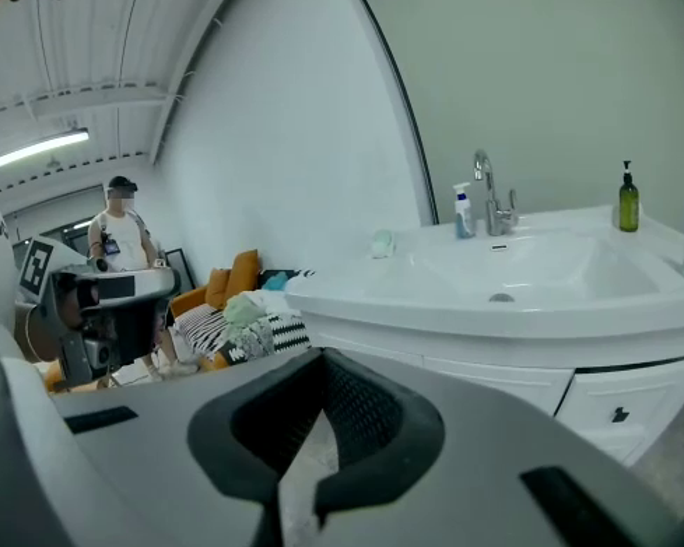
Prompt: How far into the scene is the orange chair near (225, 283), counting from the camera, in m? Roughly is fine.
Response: 1.65 meters.

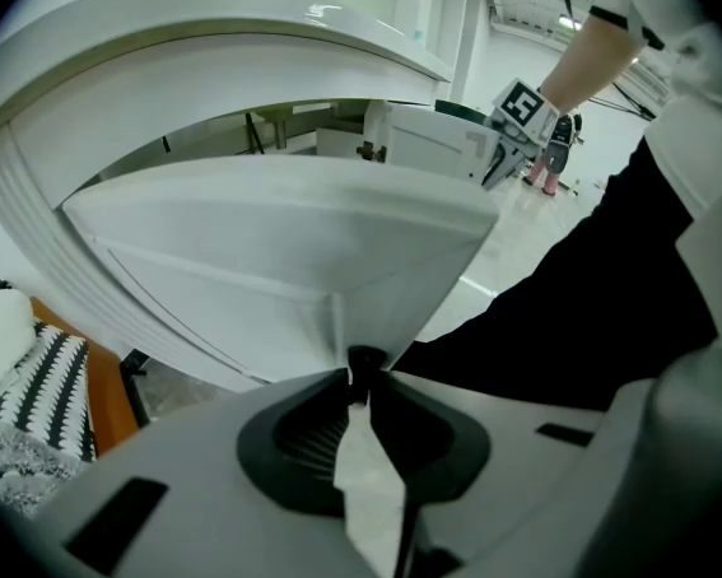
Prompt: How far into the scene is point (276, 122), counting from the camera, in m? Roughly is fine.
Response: 0.40 meters.

